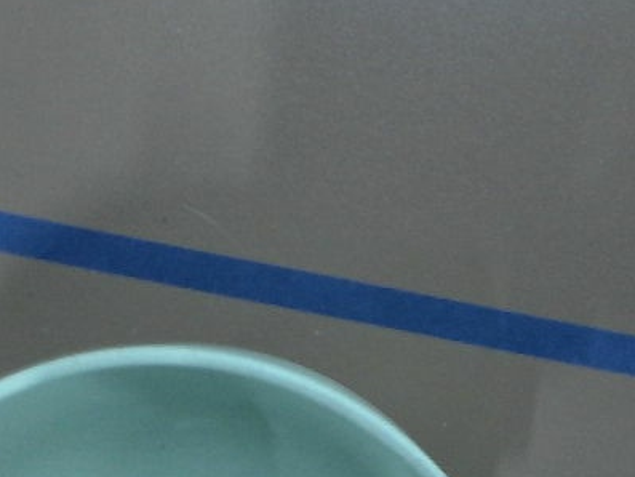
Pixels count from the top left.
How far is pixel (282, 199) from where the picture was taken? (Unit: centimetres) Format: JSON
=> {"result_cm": 18.3}
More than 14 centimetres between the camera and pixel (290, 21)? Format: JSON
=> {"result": true}
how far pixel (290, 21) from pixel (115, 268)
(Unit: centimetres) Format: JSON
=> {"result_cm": 7.5}
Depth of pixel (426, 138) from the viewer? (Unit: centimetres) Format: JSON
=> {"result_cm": 17.9}
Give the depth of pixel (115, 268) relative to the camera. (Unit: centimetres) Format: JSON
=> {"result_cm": 18.7}
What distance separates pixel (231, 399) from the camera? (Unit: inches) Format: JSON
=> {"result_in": 6.9}
